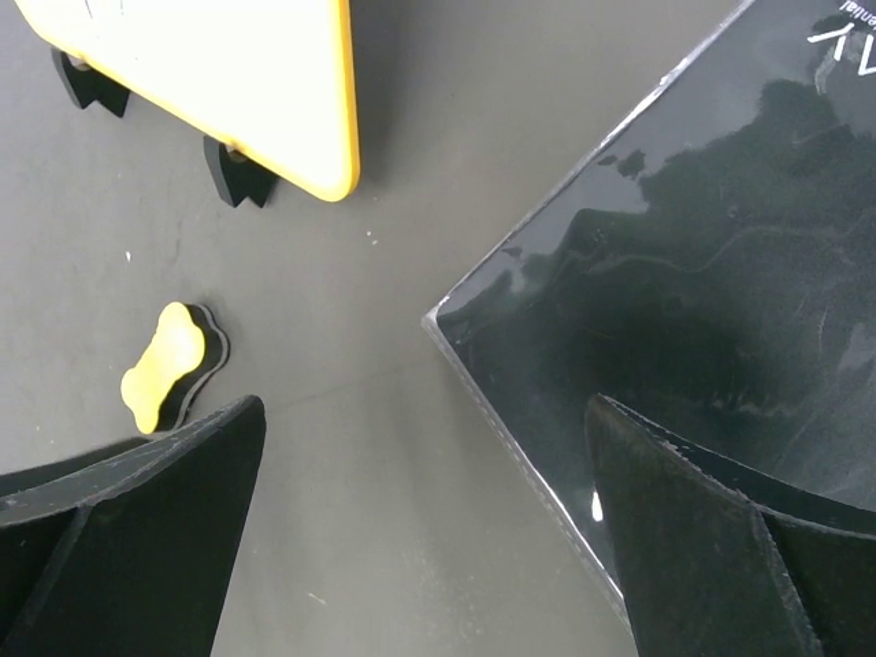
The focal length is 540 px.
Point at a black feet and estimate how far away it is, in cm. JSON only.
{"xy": [86, 85], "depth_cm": 30.6}
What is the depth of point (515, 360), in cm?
19.6
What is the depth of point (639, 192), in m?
0.18
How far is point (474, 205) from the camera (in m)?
0.21
